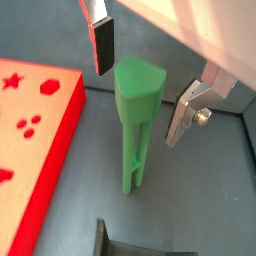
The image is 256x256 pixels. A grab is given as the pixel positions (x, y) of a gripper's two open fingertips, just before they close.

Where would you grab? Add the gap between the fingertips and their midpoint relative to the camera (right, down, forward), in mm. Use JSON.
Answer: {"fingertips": [[102, 109], [172, 116]], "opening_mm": 65, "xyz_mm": [11, -11, 145]}

